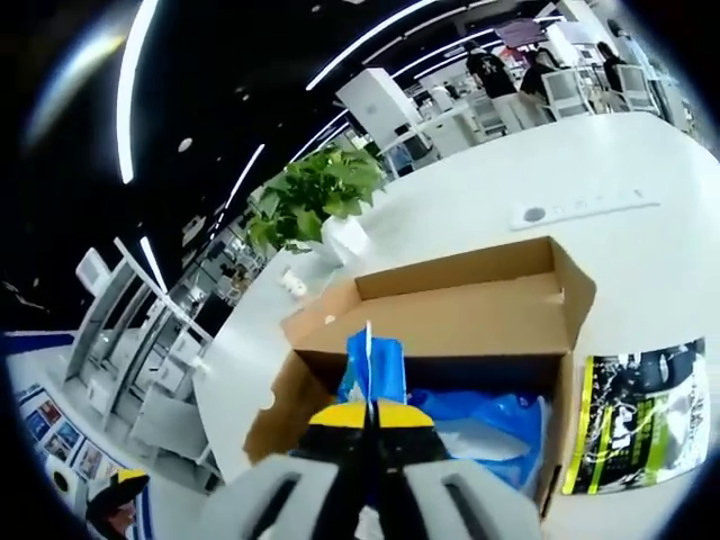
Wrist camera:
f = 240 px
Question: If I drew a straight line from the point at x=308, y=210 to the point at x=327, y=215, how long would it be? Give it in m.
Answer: 0.05 m

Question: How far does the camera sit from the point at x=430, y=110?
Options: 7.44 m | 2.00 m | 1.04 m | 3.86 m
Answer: 3.86 m

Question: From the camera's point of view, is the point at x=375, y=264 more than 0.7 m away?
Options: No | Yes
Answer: No

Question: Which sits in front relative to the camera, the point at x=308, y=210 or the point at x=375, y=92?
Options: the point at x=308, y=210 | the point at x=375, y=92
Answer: the point at x=308, y=210

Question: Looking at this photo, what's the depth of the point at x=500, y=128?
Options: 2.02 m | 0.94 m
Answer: 2.02 m

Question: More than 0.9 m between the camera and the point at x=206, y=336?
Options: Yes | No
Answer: Yes

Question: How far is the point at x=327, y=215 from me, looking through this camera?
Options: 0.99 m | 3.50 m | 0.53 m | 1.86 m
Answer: 0.53 m

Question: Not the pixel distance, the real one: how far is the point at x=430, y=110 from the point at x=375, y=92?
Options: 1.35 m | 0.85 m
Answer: 1.35 m

